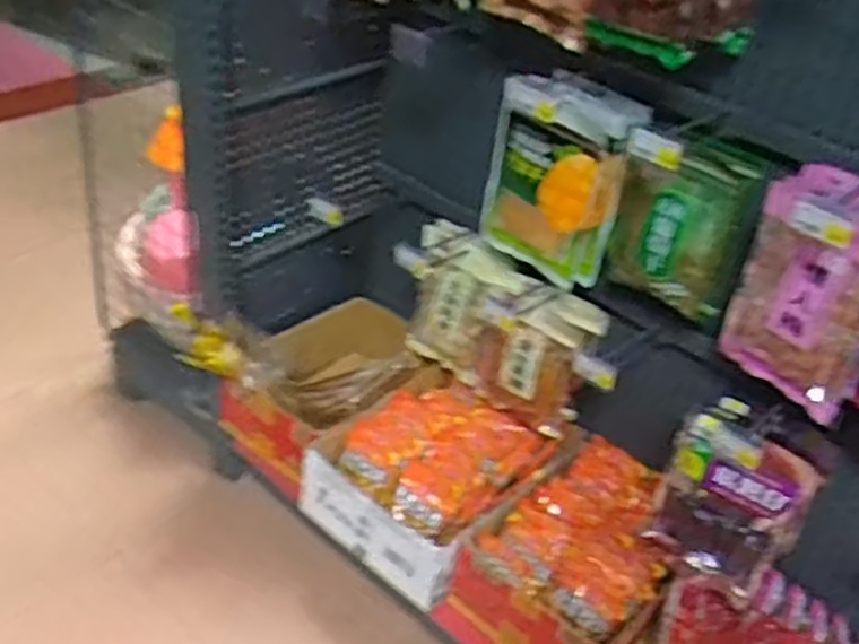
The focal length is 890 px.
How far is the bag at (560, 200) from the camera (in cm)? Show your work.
Opposite edges: (568, 130), (529, 265)
Actual size ≈ 19.1 cm
Apparent size = √((568 - 529)² + (265 - 130)²) = 141 px
Distance from the camera = focal length × actual size / apparent size = 890 × 19.1 / 141 = 120.6 cm
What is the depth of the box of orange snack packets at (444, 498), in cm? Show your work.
Opposite edges: (501, 410), (363, 565)
Actual size ≈ 34.6 cm
Apparent size = √((501 - 363)² + (565 - 410)²) = 208 px
Distance from the camera = focal length × actual size / apparent size = 890 × 34.6 / 208 = 148.0 cm
